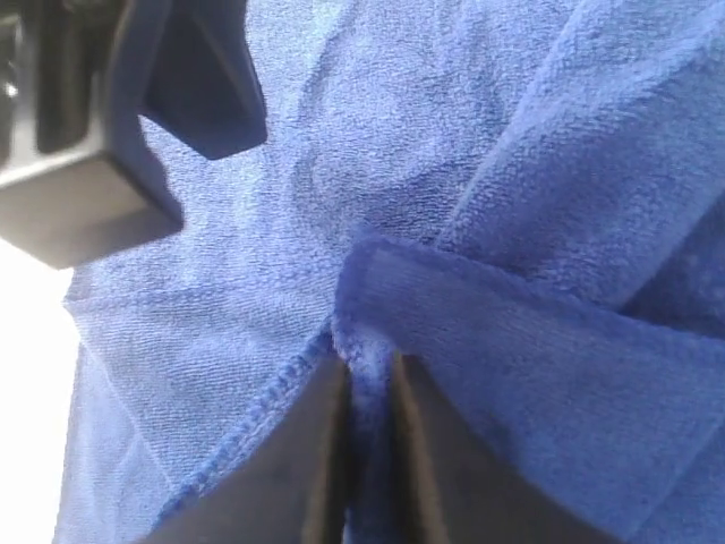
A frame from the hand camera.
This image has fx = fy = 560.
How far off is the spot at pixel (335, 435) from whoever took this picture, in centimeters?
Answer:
about 8.4 centimeters
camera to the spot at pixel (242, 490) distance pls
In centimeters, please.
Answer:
about 7.1 centimeters
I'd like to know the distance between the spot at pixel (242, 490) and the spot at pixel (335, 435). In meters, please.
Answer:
about 0.018 meters
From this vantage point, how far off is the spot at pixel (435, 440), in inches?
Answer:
about 3.2 inches
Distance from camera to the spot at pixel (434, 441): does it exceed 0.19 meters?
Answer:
no
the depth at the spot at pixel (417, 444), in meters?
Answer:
about 0.083 meters
